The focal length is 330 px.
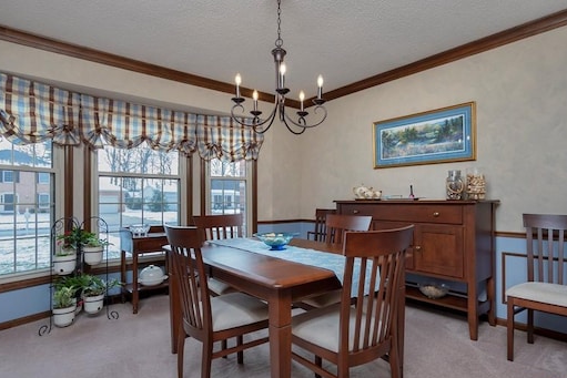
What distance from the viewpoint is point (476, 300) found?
252 centimetres

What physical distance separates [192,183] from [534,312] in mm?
3618

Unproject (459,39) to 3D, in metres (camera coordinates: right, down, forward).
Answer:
(1.55, -1.31, 2.91)

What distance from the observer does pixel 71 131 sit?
10.6 feet

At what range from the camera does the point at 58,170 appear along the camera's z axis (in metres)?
3.24

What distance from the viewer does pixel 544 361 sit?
212 centimetres

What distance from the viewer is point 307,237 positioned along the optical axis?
4.62 metres

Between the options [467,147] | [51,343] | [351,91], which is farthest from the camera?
[351,91]

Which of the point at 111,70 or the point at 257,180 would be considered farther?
the point at 257,180

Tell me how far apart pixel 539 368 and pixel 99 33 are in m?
4.11

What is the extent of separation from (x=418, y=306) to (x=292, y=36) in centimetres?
282

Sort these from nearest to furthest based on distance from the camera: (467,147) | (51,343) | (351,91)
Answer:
(51,343) → (467,147) → (351,91)

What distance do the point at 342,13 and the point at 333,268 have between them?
1926 millimetres

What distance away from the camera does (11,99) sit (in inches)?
113

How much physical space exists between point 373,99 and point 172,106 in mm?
2302

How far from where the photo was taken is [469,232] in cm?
253

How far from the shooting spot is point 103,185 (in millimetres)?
3533

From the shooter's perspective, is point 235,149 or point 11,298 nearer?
point 11,298

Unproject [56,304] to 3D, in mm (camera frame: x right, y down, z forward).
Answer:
(-1968, 1006, 2897)

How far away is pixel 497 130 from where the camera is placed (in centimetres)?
284

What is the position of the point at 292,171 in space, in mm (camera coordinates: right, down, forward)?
(135, -247, 4757)

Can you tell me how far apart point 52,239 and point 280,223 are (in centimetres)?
256

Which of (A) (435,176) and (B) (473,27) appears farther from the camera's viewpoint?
(A) (435,176)
